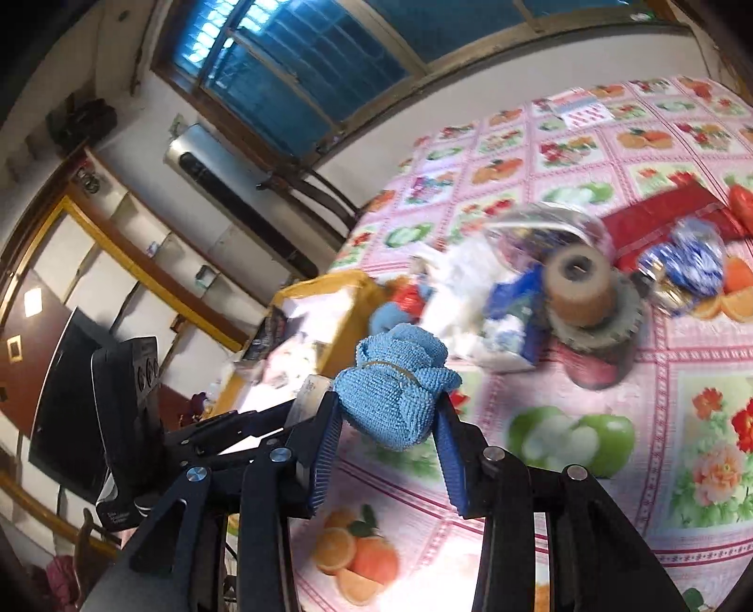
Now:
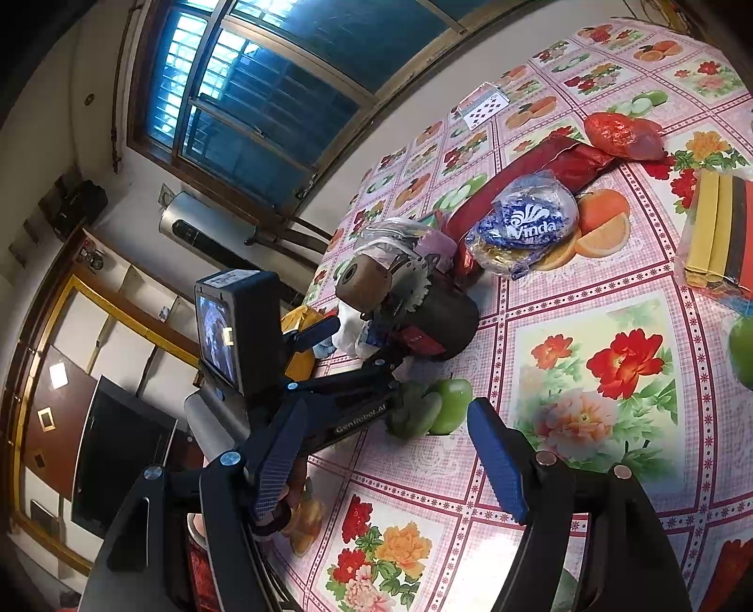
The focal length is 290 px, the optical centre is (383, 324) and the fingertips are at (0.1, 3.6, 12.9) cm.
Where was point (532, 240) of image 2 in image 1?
[703, 288]
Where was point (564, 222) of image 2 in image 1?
[721, 279]
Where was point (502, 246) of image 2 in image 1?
[677, 283]
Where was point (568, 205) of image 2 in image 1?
[723, 263]
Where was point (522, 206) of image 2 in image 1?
[698, 250]
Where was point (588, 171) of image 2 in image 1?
[730, 236]
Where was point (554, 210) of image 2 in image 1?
[718, 265]
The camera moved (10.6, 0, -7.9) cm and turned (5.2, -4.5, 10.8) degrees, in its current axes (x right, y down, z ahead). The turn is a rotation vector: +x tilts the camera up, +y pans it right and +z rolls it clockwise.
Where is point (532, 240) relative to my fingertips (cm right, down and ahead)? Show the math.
Match in image 1: (703, 288)
Lens distortion: too large to triangulate
Depth by eye ≈ 15.8 cm
Right of the camera ≈ 9.3 cm
Down from the camera ≈ -5.3 cm
From the fingertips = (right, down, depth) − fingertips = (9.3, -5.3, 15.8) − (0.1, 3.6, 12.9) = (9.2, -8.9, 2.9) cm
Between the fingers? no
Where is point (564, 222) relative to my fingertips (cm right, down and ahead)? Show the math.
Match in image 1: (721, 279)
Lens distortion: too large to triangulate
Depth by eye ≈ 14.9 cm
Right of the camera ≈ 11.5 cm
Down from the camera ≈ -6.5 cm
From the fingertips = (right, down, depth) − fingertips = (11.5, -6.5, 14.9) − (0.1, 3.6, 12.9) = (11.4, -10.1, 2.0) cm
Between the fingers? no
